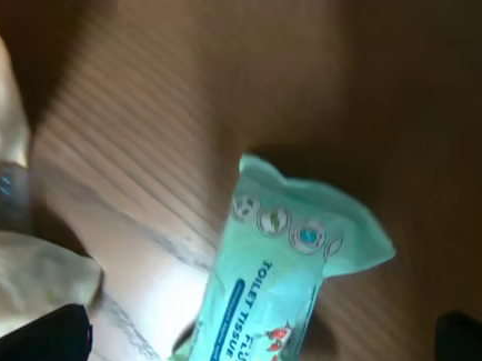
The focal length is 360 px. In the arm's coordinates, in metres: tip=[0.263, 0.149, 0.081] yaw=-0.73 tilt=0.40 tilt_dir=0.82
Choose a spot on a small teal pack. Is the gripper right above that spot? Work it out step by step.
Small teal pack: at (305, 237)
Where the gripper would land: (258, 279)
Error right in the picture ≈ 0.019 m
Error up in the picture ≈ 0.017 m
Picture right, in the arm's axes = (cos(yaw), sin(yaw)) = (cos(-0.73), sin(-0.73)) = (0.745, -0.667)
Picture up, in the arm's axes = (-sin(yaw), cos(yaw)) = (0.667, 0.745)
Move = error right × picture right + error up × picture up = 0.019 × (0.745, -0.667) + 0.017 × (0.667, 0.745) = (0.025, 0.000) m
Target = tip + move = (0.263, 0.149) + (0.025, 0.000) = (0.288, 0.149) m
Distance to move = √(0.025² + 0.000²) = 0.025 m
Lined up (within 0.02 m)? 0.025 ≥ 0.02, so no
